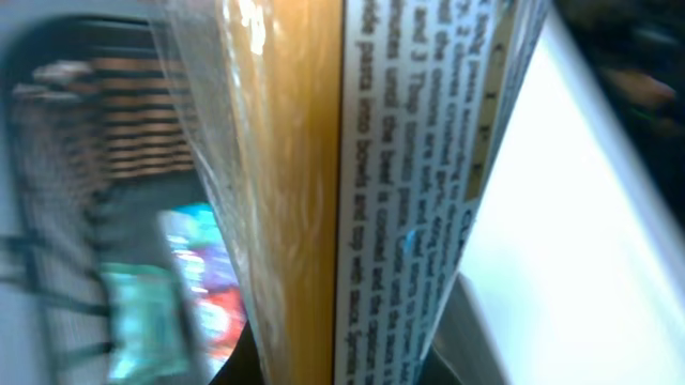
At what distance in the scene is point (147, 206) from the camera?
1.416 feet

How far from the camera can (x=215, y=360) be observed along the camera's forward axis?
1.194ft

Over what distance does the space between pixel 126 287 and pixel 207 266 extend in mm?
88

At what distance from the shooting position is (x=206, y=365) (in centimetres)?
37.1

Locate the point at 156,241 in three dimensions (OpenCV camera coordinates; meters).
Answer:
(-0.222, 0.061, 0.421)

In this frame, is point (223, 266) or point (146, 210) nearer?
point (223, 266)

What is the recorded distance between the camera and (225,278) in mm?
396

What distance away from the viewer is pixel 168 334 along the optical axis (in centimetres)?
38.2

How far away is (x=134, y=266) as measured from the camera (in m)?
0.393

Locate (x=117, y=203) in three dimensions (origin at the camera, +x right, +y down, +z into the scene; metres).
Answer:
(-0.267, 0.015, 0.414)

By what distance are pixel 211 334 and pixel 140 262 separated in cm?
12.6

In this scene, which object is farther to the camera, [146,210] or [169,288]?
[146,210]

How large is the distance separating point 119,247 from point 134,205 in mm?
53

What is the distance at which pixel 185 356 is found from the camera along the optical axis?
387 millimetres

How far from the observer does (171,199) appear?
0.450 metres

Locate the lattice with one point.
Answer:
(43, 215)

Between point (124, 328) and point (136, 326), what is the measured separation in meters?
0.011
